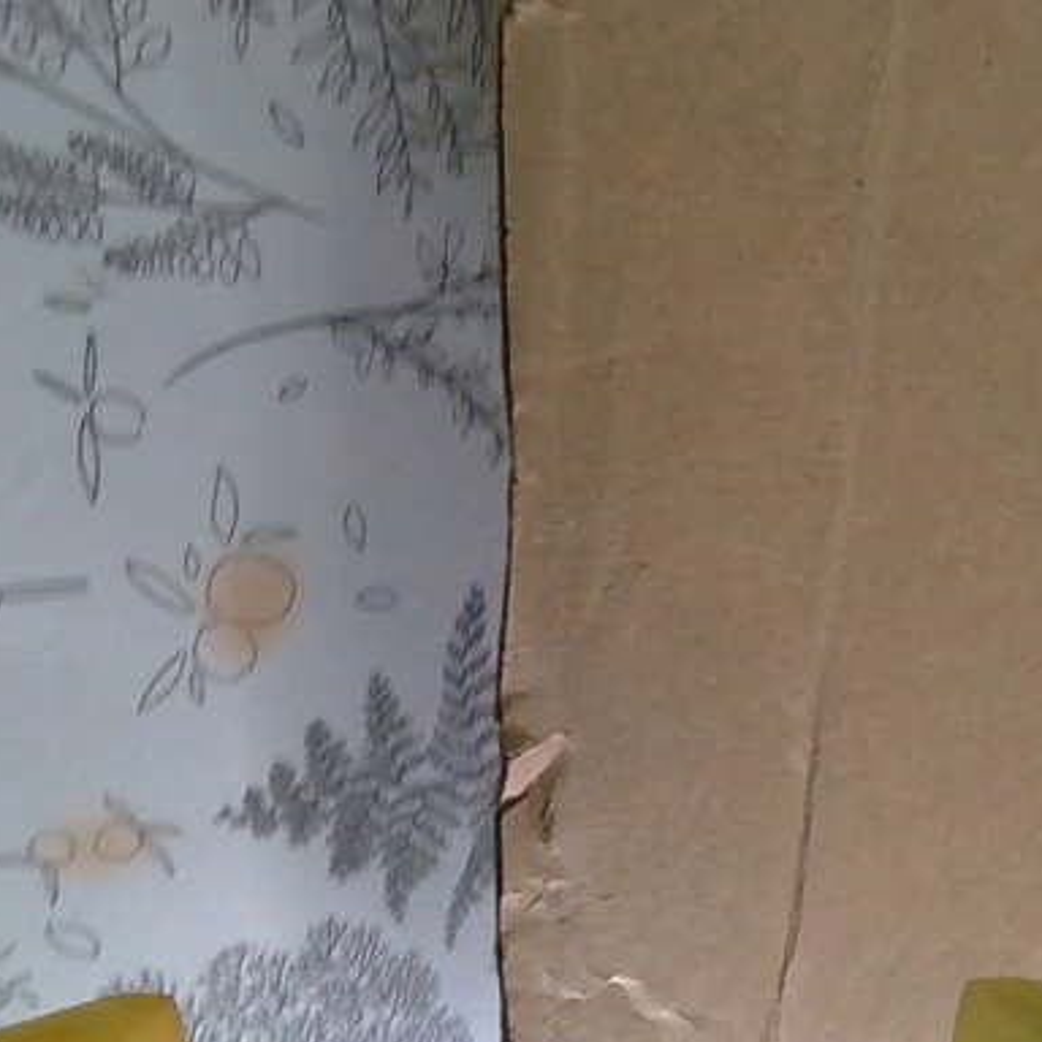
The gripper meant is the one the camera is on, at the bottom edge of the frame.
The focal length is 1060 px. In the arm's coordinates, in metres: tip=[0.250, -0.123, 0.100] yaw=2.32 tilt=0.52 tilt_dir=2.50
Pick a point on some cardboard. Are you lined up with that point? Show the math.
Cardboard: at (961, 359)
Spot straight below the gripper: (296, 705)
Gap right in the image ≈ 0.086 m
Gap up in the image ≈ 0.050 m
Image right, in the arm's axes = (cos(yaw), sin(yaw)) = (cos(2.32), sin(2.32)) = (-0.681, 0.732)
Image up, in the arm's axes = (-sin(yaw), cos(yaw)) = (-0.732, -0.681)
Move = gap right × image right + gap up × image up = 0.086 × (-0.681, 0.732) + 0.050 × (-0.732, -0.681) = (-0.095, 0.029) m
Goal = tip + move = (0.250, -0.123) + (-0.095, 0.029) = (0.155, -0.094) m
Length of the move = √((-0.095)² + 0.029²) = 0.099 m
Lined up (within 0.02 m)? 0.099 ≥ 0.02, so no
